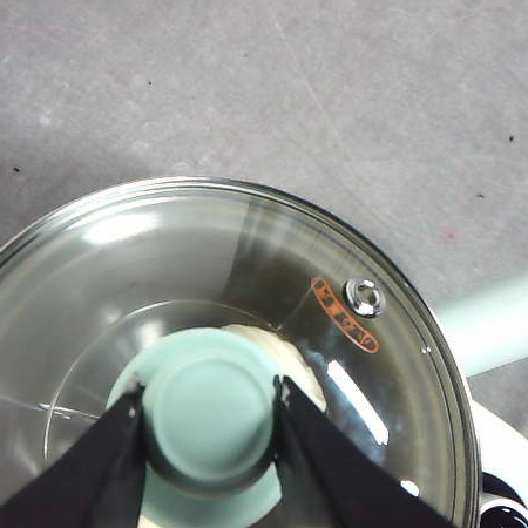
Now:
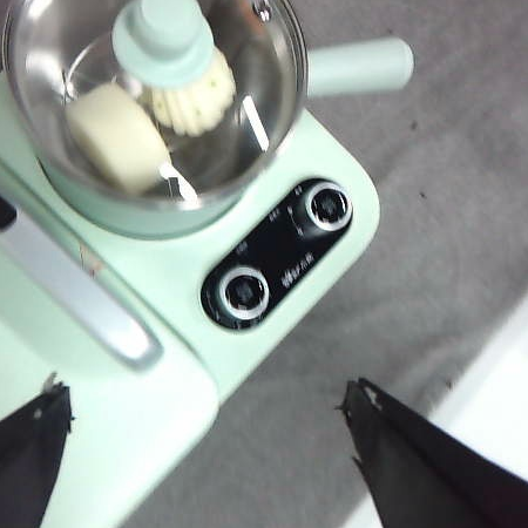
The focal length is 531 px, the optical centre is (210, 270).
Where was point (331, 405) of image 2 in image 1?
out of view
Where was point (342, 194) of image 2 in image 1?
[522, 516]
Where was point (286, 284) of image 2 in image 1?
out of view
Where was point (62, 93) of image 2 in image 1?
hidden
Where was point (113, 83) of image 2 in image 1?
hidden
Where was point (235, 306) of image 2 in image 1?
out of view
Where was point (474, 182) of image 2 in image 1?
out of view
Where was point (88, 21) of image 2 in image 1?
[64, 356]
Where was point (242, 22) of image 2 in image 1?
[327, 324]
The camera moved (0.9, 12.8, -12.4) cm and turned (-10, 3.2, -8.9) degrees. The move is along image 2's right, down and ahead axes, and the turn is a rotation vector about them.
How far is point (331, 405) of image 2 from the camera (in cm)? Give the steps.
Same point in image 1: out of view, so can't triangulate
Estimated depth ≈ 41.9 cm
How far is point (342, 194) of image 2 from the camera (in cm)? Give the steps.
Same point in image 1: (522, 516)
Lens distortion: small
Without the rotation = (522, 516) rotated by (10, -3.2, 8.9) degrees = (434, 444)
Parallax in y = 444 − 194 = 250 px
Pixels from centre = 444 − 270 = 174 px
Depth = (focal length × move down − pixels from centre × move ahead) / parallax = (531 × 12.8 − 174 × (-12.4)) / 250 = (6796.8 − (-2157.6)) / 250 = 8954.4 / 250 = 35.8 cm
